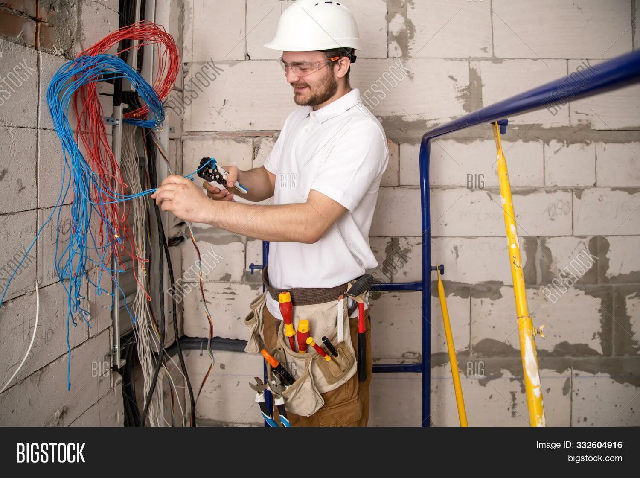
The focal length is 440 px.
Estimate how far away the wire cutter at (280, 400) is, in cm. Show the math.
Edge pixels: (273, 373), (287, 427)
Real size across the line of sight ≈ 17.7 cm
Size in pixels = √((287 − 273)² + (427 − 373)²) = 56 px
Depth = focal length × real size / size in pixels = 440 × 17.7 / 56 = 139.1 cm
